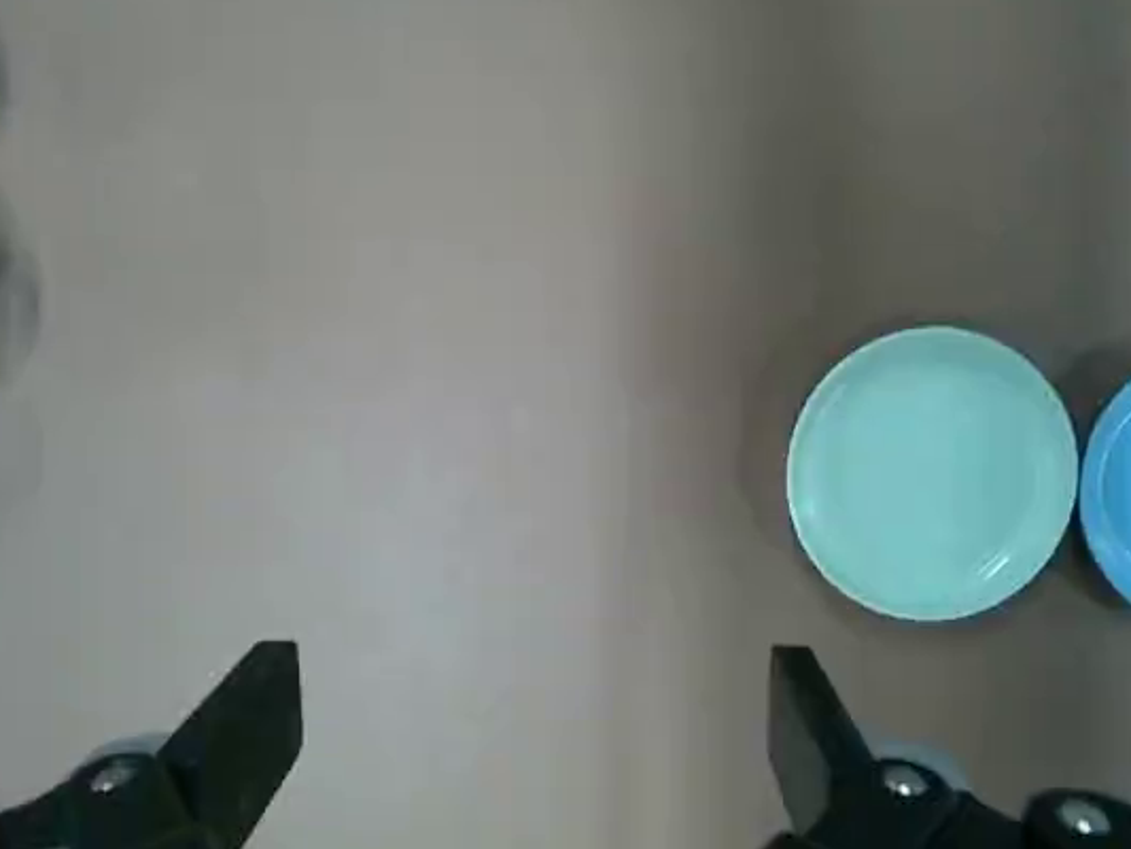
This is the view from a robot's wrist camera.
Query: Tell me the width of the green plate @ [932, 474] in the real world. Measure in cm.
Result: 20 cm
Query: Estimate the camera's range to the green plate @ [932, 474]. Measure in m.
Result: 0.57 m
